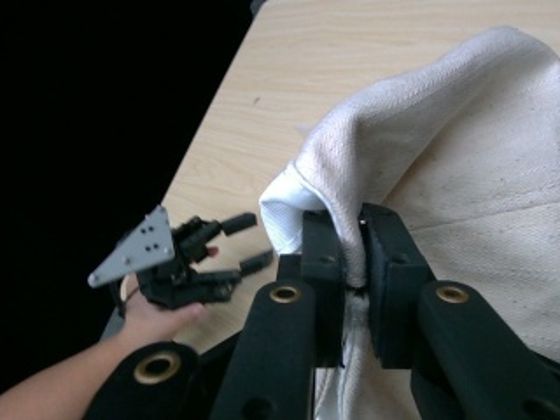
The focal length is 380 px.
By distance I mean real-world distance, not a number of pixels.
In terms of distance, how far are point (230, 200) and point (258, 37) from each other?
31.4 centimetres

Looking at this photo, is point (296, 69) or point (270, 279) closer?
point (270, 279)

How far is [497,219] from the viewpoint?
0.442 ft

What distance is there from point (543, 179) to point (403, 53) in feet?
1.35

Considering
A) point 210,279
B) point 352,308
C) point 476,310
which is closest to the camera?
point 476,310

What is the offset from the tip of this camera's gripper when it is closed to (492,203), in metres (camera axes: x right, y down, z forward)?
(0.061, -0.009, 0.025)

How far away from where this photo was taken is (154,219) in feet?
1.22

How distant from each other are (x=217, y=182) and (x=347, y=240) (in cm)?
52.5

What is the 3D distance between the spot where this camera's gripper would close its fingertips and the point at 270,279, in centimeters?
37.2

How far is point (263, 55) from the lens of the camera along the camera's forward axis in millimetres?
653

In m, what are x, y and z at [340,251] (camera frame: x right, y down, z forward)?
(0.014, 0.009, 0.086)

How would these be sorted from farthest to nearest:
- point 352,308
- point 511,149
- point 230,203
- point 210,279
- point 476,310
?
point 230,203 → point 210,279 → point 511,149 → point 352,308 → point 476,310

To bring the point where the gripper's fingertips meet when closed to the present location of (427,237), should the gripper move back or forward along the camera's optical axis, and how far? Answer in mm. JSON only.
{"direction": "forward", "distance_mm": 42}

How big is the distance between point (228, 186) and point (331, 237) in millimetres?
504

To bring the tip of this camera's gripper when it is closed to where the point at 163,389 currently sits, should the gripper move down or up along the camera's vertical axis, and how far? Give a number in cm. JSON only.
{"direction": "down", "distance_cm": 1.8}

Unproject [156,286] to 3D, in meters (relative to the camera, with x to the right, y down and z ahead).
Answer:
(-0.117, 0.073, 0.377)

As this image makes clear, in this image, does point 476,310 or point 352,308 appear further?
point 352,308

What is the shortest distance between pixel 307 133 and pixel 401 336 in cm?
47.0

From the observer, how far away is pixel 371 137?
106 millimetres

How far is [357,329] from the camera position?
91mm

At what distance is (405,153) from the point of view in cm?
12.4

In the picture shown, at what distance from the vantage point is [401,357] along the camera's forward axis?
0.258 ft

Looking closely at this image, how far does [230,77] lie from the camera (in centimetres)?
68.4

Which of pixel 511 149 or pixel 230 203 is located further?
pixel 230 203

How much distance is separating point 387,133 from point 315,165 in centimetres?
3.0

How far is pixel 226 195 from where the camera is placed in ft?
1.90

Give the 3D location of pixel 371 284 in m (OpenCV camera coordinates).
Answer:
(0.021, 0.017, 0.087)
